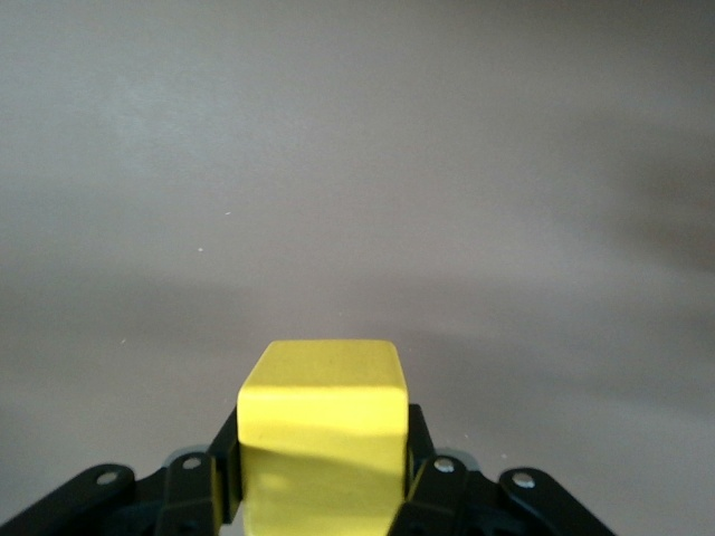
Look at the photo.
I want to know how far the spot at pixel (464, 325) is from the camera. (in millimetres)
336 mm.
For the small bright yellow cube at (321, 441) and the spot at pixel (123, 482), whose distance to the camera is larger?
The small bright yellow cube at (321, 441).
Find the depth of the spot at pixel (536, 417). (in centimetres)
34.9 cm.
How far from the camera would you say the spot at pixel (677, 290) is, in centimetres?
33.4 cm.
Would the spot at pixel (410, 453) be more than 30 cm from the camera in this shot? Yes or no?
No.
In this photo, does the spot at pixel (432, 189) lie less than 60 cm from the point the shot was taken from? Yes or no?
Yes.
